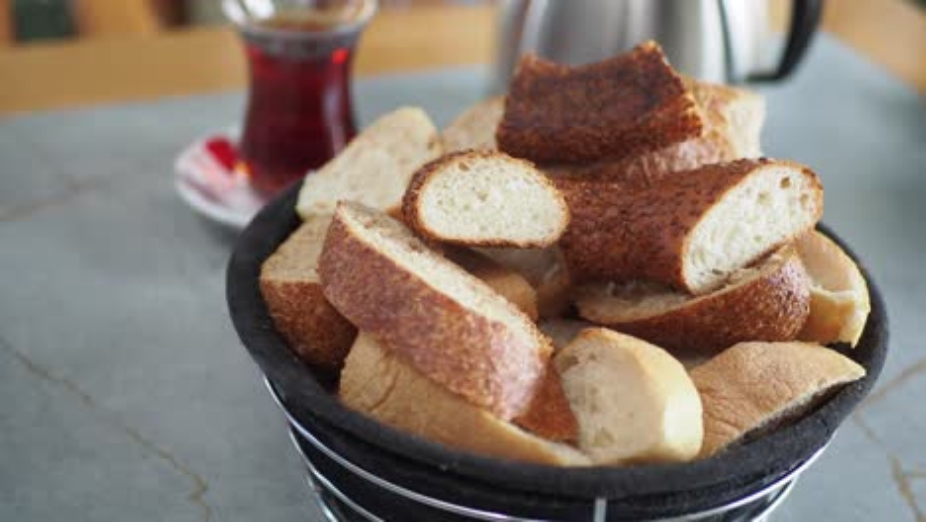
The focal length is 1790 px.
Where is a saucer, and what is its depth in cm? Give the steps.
Pixel: (216, 180)
Edge pixels: (192, 143), (244, 226)
Apparent size = sqrt((244 - 192)**2 + (226 - 143)**2) = 98 px
Actual size ~ 4.3 cm
Depth = focal length * actual size / apparent size = 1790 * 4.3 / 98 = 78.5 cm
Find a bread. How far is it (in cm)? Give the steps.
Pixel: (689, 222)
Edge pixels: (560, 244), (822, 200)
Apparent size = sqrt((822 - 560)**2 + (244 - 200)**2) = 266 px
Actual size ~ 8.4 cm
Depth = focal length * actual size / apparent size = 1790 * 8.4 / 266 = 56.5 cm
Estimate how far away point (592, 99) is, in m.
0.611
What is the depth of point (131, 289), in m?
0.730
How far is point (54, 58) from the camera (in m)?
0.918
